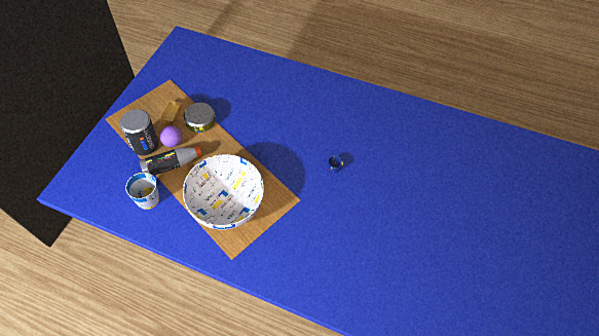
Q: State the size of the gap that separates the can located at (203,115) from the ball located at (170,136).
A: Approx. 29 millimetres.
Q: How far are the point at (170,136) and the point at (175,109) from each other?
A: Approx. 139 millimetres.
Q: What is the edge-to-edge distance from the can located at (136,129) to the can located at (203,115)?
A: Approx. 84 millimetres.
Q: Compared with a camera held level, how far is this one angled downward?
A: Approx. 58°.
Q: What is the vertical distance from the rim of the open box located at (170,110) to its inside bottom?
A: Approx. 15 millimetres.
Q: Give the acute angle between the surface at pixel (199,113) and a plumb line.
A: Approx. 90°.
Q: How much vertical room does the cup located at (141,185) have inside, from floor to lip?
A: Approx. 68 millimetres.
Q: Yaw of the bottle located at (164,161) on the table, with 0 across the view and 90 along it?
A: Approx. 25°.
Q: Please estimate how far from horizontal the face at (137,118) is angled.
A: Approx. 0°.
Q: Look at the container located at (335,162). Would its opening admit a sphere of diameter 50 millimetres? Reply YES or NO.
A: NO.
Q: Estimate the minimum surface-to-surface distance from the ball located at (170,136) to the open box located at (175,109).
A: Approx. 32 millimetres.
